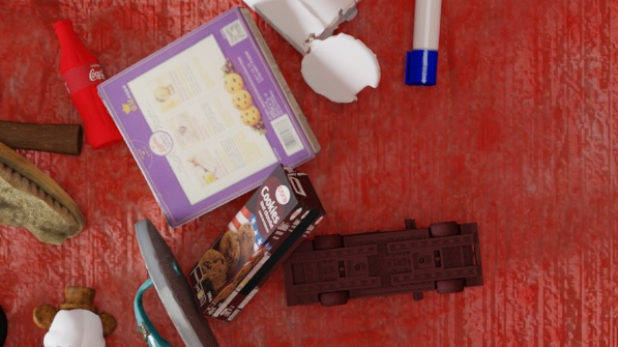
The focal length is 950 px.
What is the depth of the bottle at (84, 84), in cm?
86.2
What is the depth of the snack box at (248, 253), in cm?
82.0
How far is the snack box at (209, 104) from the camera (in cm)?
82.9
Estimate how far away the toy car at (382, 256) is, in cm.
84.1
